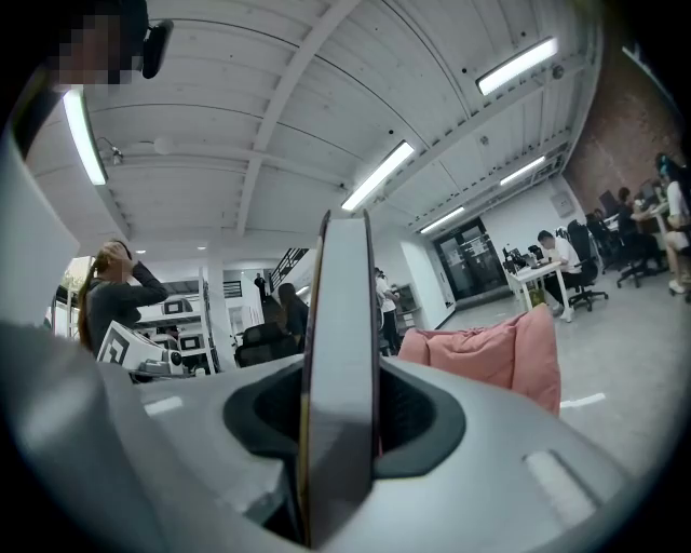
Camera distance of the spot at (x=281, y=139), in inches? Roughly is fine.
55 in
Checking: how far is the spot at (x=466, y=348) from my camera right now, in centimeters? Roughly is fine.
51 cm
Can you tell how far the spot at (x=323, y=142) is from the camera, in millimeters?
1578 mm
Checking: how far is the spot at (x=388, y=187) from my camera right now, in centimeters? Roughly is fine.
255 cm
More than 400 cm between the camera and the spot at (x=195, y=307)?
no
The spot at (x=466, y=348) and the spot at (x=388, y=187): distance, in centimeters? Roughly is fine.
275 cm
